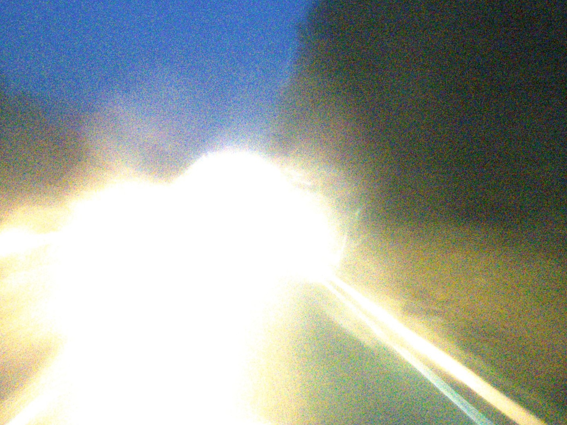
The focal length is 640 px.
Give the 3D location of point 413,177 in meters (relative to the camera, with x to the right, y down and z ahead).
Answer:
(4.88, -1.24, 24.29)

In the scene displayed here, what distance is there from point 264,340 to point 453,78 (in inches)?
634

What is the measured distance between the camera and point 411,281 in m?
14.1

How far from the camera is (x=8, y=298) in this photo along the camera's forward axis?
1069 centimetres

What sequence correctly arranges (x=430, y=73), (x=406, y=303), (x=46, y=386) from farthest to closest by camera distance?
1. (x=430, y=73)
2. (x=406, y=303)
3. (x=46, y=386)

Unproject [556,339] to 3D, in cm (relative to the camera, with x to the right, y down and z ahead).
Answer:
(314, 140, 750)

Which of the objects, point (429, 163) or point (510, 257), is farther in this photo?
point (429, 163)

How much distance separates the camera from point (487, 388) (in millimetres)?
5872

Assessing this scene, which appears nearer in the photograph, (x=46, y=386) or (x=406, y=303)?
(x=46, y=386)

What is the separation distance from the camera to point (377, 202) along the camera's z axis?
102ft

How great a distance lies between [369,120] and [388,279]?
1930cm

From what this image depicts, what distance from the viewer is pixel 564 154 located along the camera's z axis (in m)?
12.4

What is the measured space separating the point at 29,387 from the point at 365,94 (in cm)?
2482

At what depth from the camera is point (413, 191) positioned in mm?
24109

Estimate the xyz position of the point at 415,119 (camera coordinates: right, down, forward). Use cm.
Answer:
(526, -355, 2588)

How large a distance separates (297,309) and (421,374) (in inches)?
156

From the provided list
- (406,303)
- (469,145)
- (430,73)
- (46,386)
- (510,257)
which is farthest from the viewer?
(430,73)

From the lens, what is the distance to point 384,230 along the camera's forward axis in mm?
27157

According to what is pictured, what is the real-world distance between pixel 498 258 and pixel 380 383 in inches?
290

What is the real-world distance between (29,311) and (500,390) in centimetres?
683

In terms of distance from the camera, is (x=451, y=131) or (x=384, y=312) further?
(x=451, y=131)

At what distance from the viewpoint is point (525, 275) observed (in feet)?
34.5

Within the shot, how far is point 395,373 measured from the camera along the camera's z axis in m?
6.35
